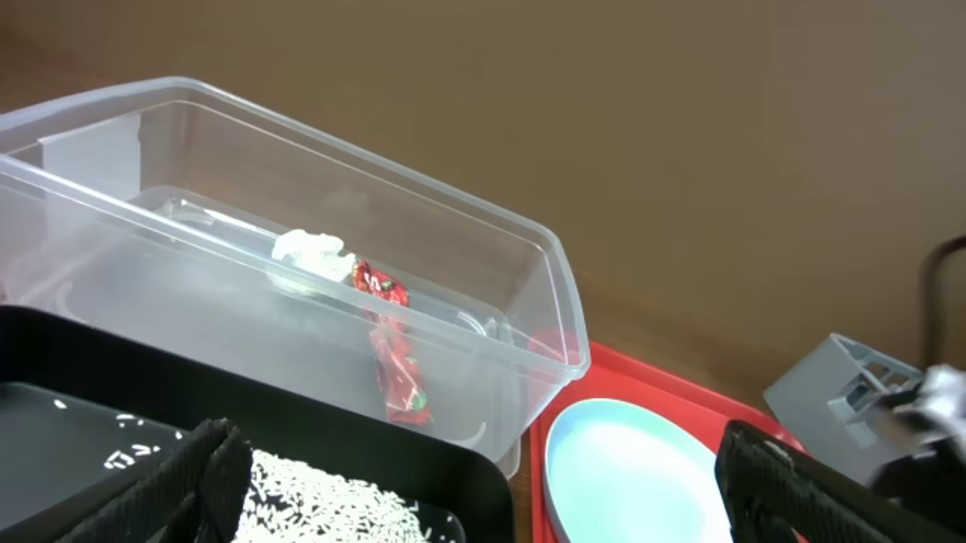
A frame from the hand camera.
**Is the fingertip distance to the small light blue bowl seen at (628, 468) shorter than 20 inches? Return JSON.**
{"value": true}

